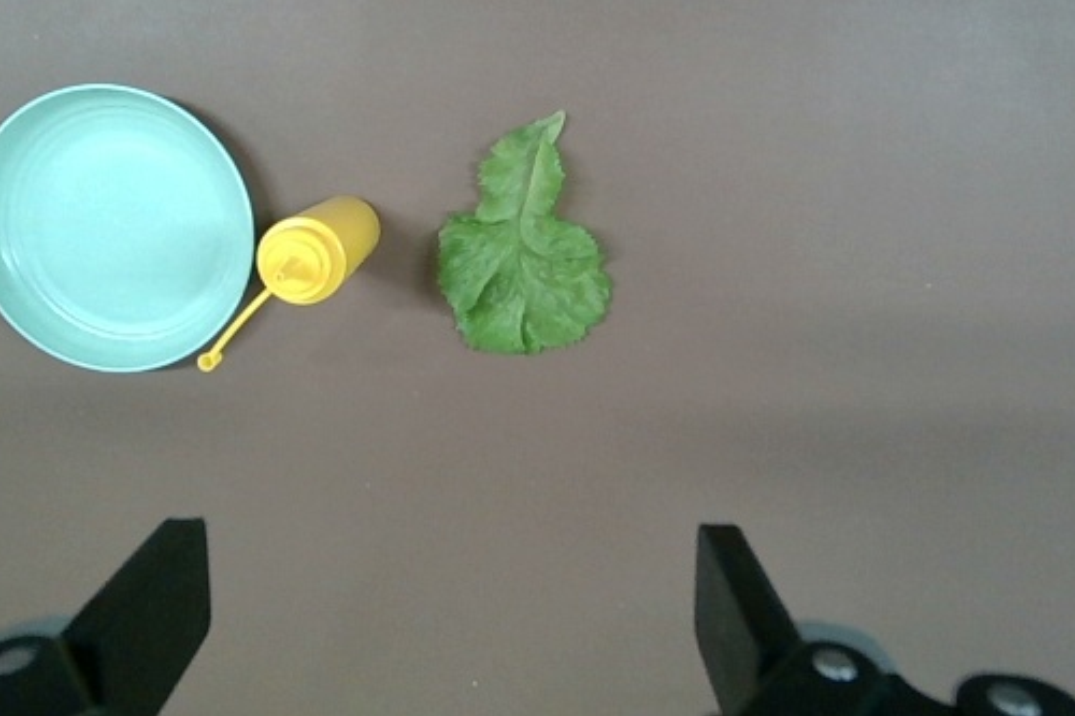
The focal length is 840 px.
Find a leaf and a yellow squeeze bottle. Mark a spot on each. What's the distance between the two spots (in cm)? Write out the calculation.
Leaf: pixel (521, 274), depth ≈ 57.5 cm
Yellow squeeze bottle: pixel (317, 248), depth ≈ 43.4 cm
Offset across the image ≈ 10.9 cm
Depth offset = 57.5 − 43.4 = 14.1 cm
Distance = √(offset across the image² + depth offset²) = √(10.9² + 14.1²) = 17.8 cm
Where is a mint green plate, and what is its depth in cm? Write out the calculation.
Pixel: (110, 231)
Opposite edges: (109, 87), (109, 370)
Size in pixels = 370 − 87 = 283 px
Actual size ≈ 19.7 cm
Distance = focal length × actual size ÷ size in pixels = 840 × 19.7 ÷ 283 = 58.5 cm
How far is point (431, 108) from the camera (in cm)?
57.2
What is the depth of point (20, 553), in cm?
63.1
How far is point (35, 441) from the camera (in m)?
0.617
